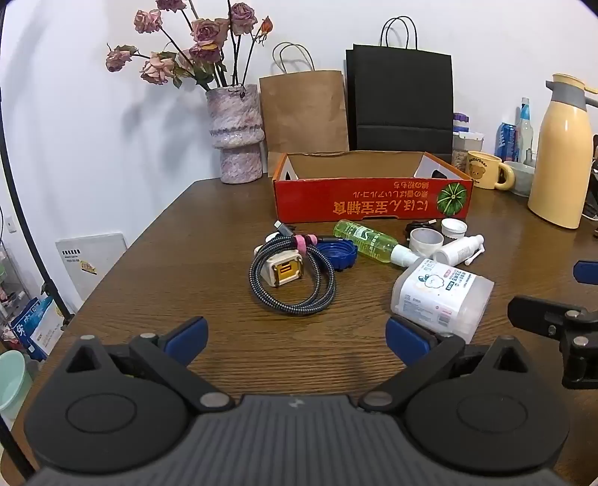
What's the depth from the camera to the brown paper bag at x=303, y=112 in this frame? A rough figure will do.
I'd estimate 63 cm.

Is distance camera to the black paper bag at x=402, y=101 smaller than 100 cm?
Yes

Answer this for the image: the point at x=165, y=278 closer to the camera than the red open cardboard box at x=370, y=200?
Yes

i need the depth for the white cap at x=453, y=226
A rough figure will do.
The depth is 37 cm.

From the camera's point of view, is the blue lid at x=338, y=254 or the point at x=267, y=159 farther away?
That's the point at x=267, y=159.

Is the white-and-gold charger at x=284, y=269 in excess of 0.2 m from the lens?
Yes

